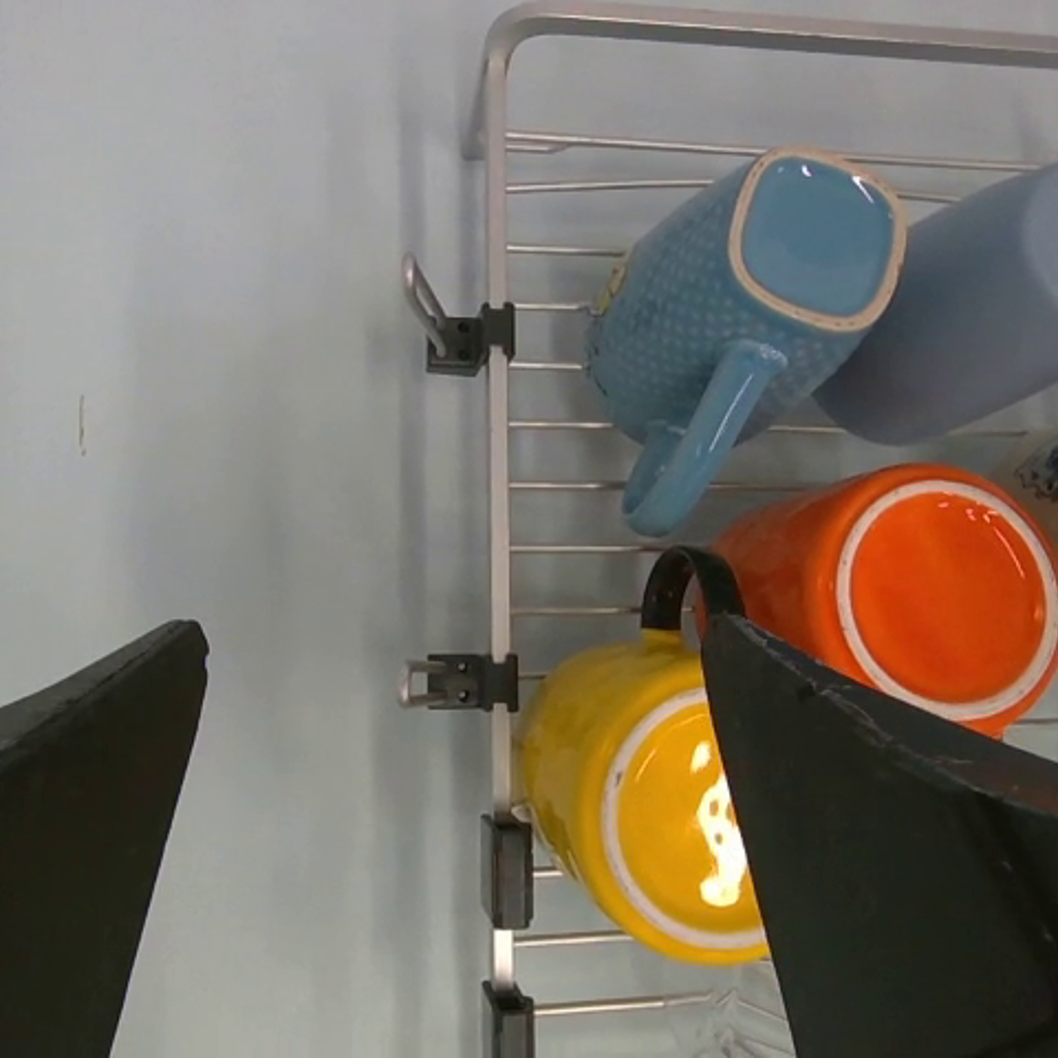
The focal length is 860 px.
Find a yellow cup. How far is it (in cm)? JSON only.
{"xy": [618, 750], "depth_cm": 22.8}
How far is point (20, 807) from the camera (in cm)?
8.9
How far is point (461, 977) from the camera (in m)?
0.337
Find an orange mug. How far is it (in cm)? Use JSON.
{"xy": [907, 574], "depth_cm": 24.9}
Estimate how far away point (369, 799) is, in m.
0.342
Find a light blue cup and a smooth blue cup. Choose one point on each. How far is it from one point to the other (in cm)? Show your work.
Light blue cup: pixel (754, 287), depth ≈ 23.1 cm
Smooth blue cup: pixel (1030, 276), depth ≈ 24.3 cm
Gap in the image plane ≈ 8.3 cm
Depth gap = 24.3 − 23.1 = 1.2 cm
Distance = √(gap in the image plane² + depth gap²) = √(8.3² + 1.2²) = 8.4 cm
